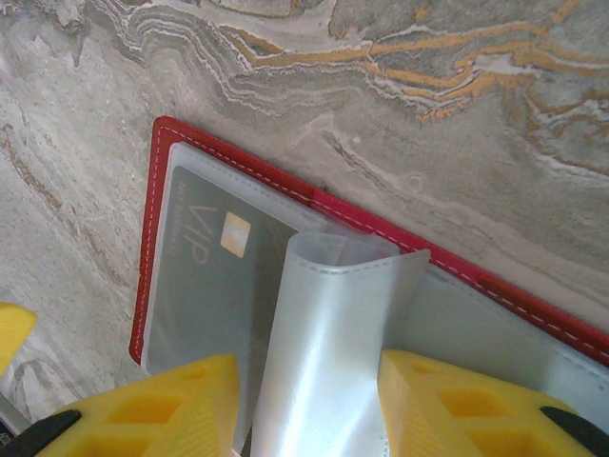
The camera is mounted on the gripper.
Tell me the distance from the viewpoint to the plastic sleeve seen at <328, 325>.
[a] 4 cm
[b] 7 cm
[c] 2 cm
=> b
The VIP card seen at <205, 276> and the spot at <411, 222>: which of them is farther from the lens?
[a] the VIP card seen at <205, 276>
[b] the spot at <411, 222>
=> a
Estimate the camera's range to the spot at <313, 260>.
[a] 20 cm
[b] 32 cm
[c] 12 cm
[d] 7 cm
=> d
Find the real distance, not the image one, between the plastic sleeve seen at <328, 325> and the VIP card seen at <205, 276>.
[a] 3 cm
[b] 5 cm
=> b
